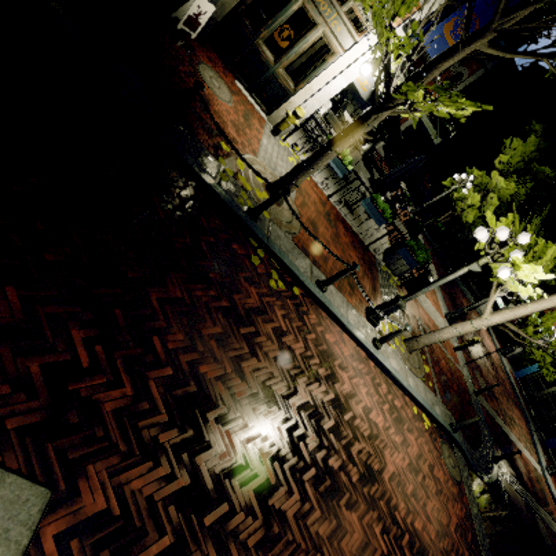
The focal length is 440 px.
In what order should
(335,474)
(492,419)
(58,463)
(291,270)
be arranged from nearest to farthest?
(58,463) < (335,474) < (291,270) < (492,419)

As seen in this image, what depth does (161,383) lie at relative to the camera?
14.6 ft

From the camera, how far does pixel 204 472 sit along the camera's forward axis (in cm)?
428

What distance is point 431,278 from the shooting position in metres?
13.8

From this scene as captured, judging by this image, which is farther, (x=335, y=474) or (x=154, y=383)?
(x=335, y=474)

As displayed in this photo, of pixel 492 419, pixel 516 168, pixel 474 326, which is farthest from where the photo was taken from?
pixel 516 168

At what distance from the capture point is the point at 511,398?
22.4 m

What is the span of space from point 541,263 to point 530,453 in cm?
1444

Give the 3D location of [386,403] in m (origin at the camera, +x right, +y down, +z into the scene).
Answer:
(2.19, 2.56, 8.69)

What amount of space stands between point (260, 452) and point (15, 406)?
270 centimetres

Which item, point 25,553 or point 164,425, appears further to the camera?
point 164,425

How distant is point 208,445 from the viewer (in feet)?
14.8

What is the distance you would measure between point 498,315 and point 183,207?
7.57m

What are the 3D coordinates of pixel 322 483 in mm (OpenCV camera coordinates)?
(598, 2732, 5692)

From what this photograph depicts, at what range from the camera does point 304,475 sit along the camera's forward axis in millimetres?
5480

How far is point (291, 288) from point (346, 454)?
9.65 feet

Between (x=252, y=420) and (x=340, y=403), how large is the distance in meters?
2.40

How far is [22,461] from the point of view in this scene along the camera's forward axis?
3116 millimetres

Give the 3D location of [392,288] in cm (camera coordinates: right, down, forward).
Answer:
(348, 33, 1309)

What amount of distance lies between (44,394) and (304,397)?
376 cm

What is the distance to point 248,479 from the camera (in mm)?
4687

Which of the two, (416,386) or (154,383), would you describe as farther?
(416,386)

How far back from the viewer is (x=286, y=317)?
23.6ft
